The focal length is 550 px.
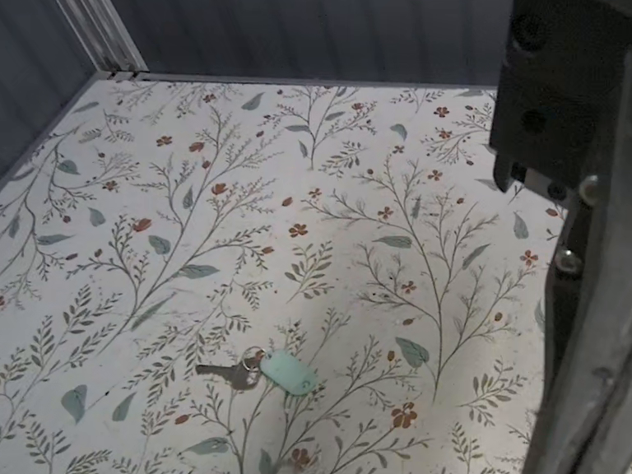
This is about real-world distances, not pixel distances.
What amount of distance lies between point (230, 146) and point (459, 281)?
0.985 feet

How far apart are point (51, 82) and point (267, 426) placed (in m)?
0.538

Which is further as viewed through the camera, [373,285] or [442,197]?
[442,197]

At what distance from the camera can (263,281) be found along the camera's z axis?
1.651 ft

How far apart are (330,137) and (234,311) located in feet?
0.698

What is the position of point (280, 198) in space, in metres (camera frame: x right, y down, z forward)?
(-0.027, -0.031, 0.569)

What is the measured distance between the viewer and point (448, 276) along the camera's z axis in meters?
0.450

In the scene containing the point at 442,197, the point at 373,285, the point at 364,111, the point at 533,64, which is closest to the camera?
the point at 533,64

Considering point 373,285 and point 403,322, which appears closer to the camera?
point 403,322

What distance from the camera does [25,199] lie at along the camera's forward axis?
2.180ft

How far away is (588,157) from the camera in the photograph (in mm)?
118

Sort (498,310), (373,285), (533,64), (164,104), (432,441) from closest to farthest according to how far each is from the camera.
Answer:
(533,64), (432,441), (498,310), (373,285), (164,104)

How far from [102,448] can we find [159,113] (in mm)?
384

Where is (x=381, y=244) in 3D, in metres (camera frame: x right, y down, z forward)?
(0.059, 0.007, 0.495)

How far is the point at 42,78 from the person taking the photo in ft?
2.560

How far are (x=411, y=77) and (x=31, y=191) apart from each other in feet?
1.367

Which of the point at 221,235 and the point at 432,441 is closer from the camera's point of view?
the point at 432,441

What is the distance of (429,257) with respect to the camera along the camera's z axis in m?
0.469

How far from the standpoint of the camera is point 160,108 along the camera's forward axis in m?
0.724

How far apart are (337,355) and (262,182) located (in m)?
0.216

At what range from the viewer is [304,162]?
59.6 centimetres

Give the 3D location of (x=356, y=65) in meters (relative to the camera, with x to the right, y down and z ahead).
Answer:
(0.058, -0.195, 0.737)

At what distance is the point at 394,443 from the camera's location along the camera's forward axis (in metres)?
0.367
